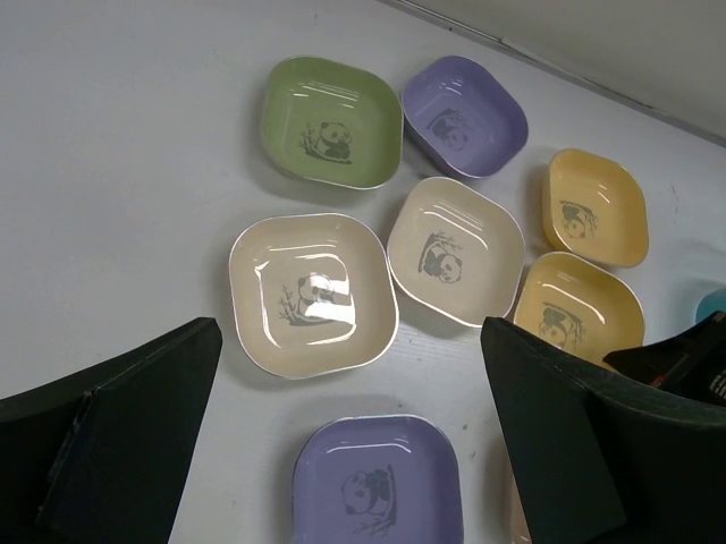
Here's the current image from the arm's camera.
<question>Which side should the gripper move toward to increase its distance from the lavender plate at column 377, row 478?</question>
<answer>left</answer>
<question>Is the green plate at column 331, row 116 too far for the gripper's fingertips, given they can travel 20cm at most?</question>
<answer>yes</answer>
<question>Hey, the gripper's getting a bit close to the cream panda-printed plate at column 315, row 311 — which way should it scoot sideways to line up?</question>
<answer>left</answer>
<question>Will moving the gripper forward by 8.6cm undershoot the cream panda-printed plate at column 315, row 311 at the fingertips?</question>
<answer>yes</answer>
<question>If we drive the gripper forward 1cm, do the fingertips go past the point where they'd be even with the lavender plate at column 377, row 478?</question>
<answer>no</answer>
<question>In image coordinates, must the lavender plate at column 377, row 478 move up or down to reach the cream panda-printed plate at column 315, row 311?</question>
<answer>up</answer>
